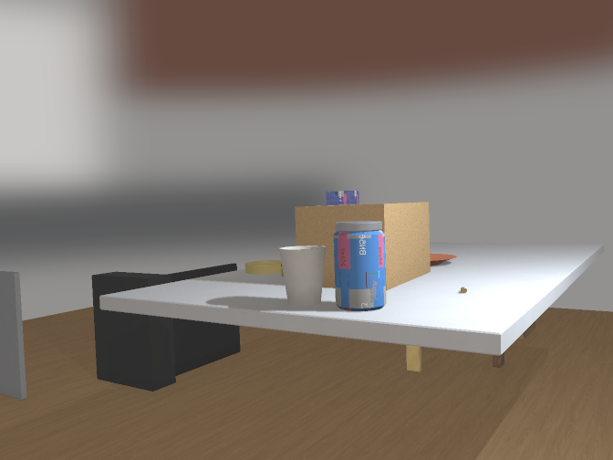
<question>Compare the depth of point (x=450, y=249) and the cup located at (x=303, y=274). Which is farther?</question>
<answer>Point (x=450, y=249)</answer>
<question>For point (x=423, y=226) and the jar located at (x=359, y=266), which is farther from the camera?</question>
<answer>Point (x=423, y=226)</answer>
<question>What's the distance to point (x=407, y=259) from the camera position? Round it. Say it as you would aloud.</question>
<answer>One hundred twenty centimetres</answer>
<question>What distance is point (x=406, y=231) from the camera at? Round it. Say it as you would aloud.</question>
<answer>One hundred twenty centimetres</answer>
